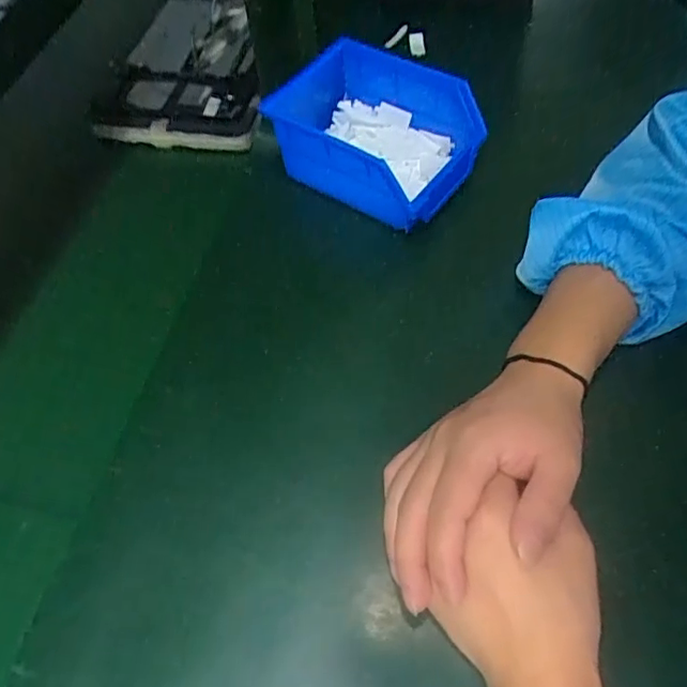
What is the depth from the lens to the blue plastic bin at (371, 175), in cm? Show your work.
Edge pixels: (265, 97), (457, 189)
True size across the view ≈ 16.7 cm
Apparent size = sqrt((457 - 265)^2 + (189 - 97)^2) = 213 px
Focal length ≈ 600 px
Depth = focal length * true size / apparent size = 600 * 16.7 / 213 = 47.0 cm
